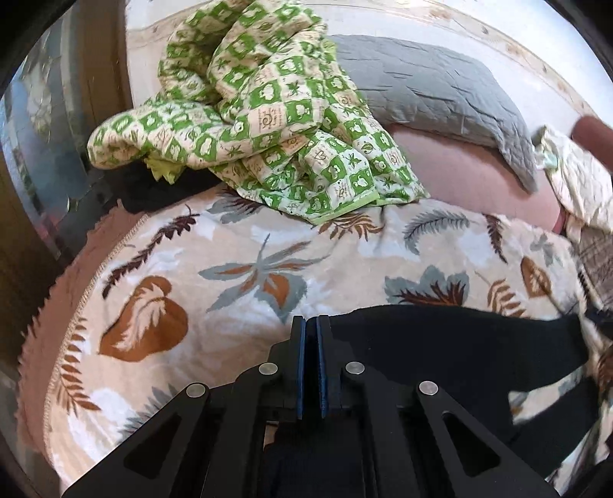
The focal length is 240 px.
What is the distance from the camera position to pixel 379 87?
1.164ft

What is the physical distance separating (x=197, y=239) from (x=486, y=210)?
64.5 centimetres

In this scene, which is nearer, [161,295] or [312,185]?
[161,295]

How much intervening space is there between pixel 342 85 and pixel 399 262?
12.82 inches

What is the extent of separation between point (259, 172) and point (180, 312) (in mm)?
245

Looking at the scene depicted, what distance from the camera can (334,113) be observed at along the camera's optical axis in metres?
0.330

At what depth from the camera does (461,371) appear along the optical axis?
0.497ft

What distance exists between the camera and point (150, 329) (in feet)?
0.740

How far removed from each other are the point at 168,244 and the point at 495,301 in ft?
1.674

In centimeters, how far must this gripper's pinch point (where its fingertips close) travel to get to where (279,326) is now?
12.0

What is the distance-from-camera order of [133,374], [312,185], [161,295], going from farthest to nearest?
[312,185] → [161,295] → [133,374]

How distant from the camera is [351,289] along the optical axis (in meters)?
0.283

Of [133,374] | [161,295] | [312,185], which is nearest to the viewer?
[133,374]

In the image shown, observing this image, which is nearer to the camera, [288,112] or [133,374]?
[133,374]

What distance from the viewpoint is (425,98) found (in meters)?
0.341

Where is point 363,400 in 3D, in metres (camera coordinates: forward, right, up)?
(0.062, 0.018, -0.041)

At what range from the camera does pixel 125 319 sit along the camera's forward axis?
228 mm

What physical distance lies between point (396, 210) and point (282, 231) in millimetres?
208

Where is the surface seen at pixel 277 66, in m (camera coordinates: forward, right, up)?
(0.263, -0.040, 0.292)

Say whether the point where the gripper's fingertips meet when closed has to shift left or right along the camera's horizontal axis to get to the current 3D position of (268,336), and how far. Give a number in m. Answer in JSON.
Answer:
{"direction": "left", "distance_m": 0.037}

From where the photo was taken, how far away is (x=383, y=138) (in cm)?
36.2

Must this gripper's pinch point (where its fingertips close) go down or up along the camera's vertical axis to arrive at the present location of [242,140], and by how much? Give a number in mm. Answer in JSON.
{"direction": "up", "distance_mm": 208}

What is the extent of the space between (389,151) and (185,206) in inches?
14.67

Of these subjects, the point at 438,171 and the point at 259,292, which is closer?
the point at 259,292

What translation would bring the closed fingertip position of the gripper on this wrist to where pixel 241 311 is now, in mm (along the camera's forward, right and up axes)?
(123, -70, -18)

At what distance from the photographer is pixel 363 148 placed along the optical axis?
1.140ft

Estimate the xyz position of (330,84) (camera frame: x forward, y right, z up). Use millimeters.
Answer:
(334, 45, 317)
